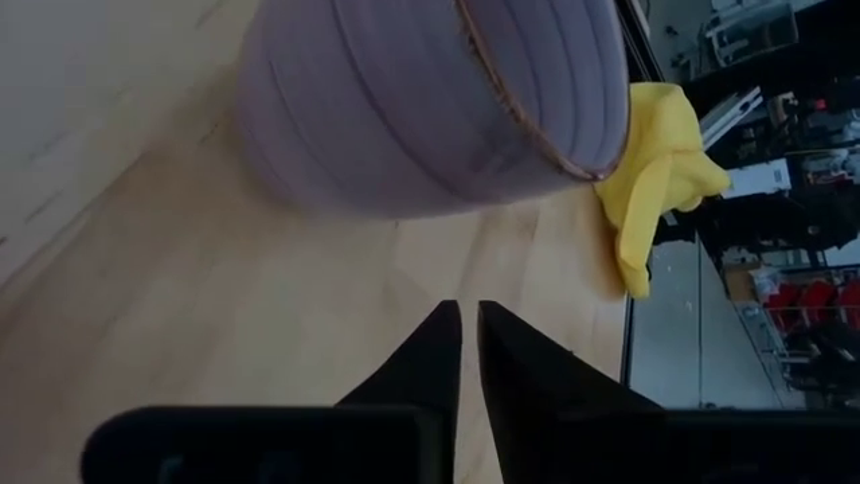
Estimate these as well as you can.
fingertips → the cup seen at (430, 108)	5.3 cm
